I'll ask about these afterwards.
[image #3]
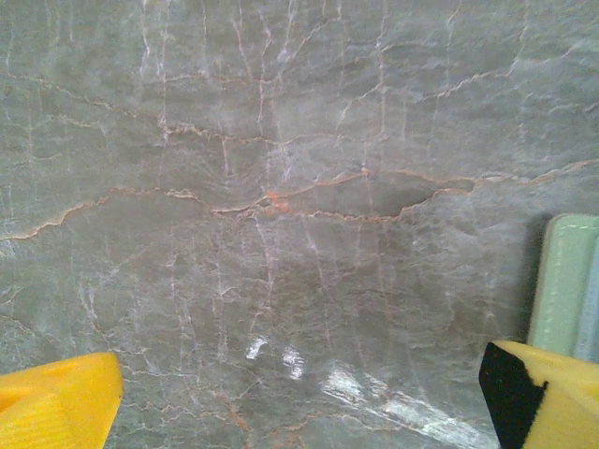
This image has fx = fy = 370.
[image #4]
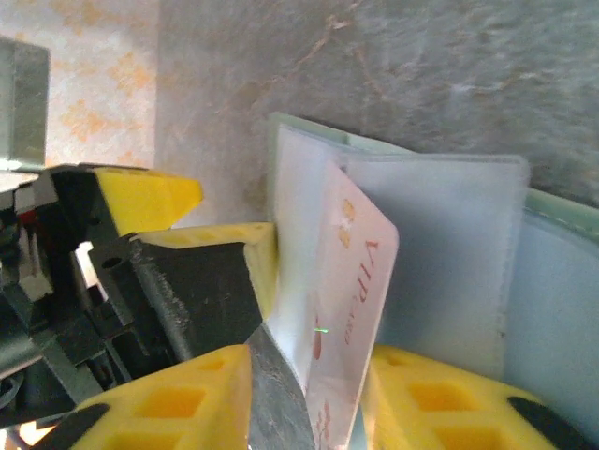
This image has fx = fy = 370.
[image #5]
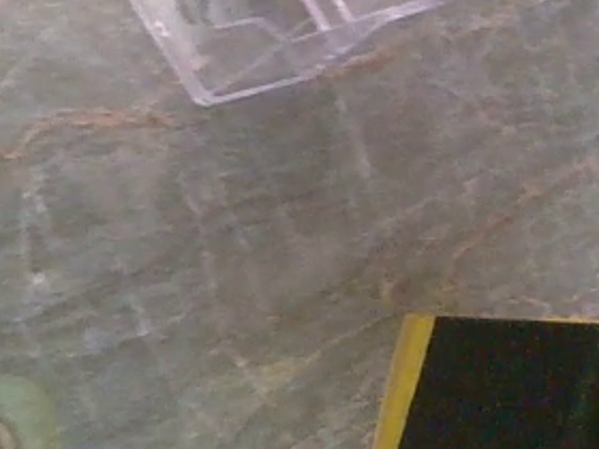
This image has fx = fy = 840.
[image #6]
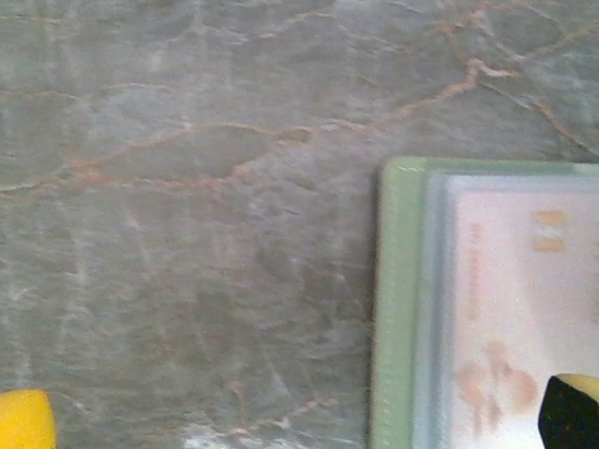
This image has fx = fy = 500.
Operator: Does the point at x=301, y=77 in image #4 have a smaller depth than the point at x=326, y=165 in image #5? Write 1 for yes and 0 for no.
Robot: 1
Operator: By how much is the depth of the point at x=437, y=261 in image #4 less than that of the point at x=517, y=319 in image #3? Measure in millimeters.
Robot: 36
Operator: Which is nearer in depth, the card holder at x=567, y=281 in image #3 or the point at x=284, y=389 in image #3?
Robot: card holder at x=567, y=281 in image #3
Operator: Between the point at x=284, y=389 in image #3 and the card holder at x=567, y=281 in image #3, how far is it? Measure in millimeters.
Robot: 104
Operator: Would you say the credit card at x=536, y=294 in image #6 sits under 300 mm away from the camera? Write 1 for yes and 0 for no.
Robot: 1
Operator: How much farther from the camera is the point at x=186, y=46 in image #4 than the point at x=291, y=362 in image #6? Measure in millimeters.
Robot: 186
